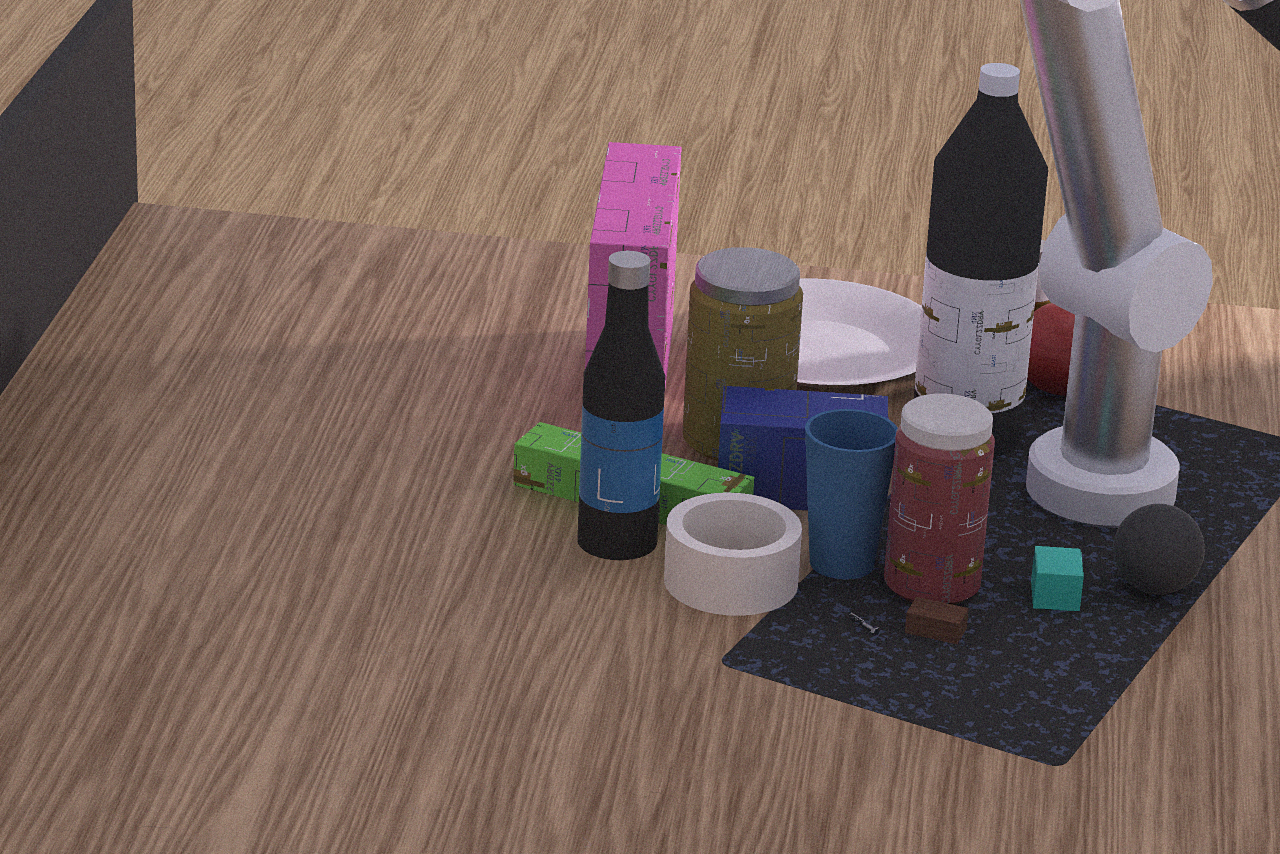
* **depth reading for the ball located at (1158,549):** 8.2 ft
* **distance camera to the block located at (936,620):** 8.0 ft
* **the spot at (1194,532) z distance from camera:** 8.2 ft
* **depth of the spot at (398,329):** 9.4 ft
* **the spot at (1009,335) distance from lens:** 8.7 ft
